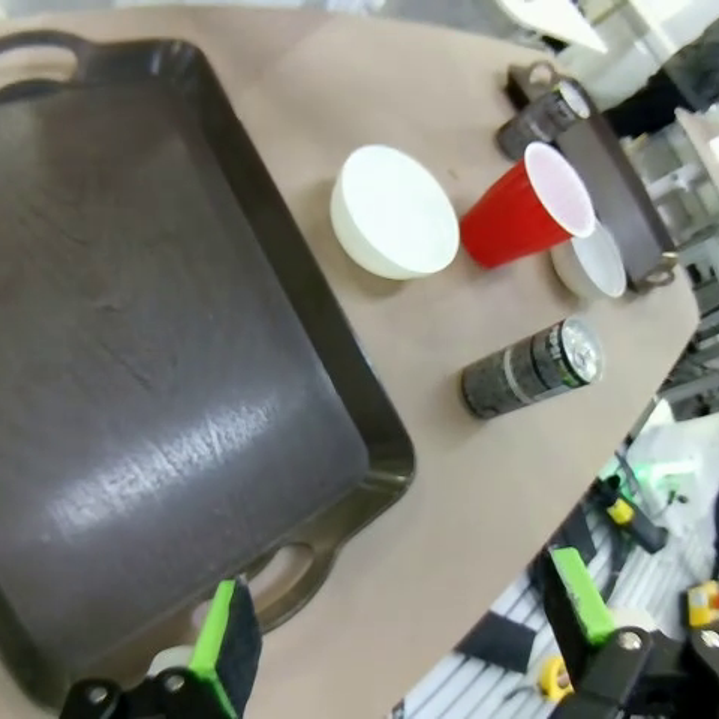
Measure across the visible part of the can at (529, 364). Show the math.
True span ~ 4.7 cm
Edges: (521, 342), (542, 400)
Span in pixels = sqrt((542 - 521)**2 + (400 - 342)**2) = 62 px
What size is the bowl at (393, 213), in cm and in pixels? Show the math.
True span ~ 10.8 cm
Edges: (341, 166), (442, 267)
Span in pixels = sqrt((442 - 341)**2 + (267 - 166)**2) = 143 px
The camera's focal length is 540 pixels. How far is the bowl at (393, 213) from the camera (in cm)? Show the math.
Distance = focal length * true span / span in pixels = 540 * 10.8 / 143 = 40.8 cm
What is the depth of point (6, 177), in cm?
27.0
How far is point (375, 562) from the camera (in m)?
0.354
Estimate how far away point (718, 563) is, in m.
0.984
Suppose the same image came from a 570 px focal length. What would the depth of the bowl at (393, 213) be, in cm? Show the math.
Distance = focal length * true span / span in pixels = 570 * 10.8 / 143 = 43.0 cm
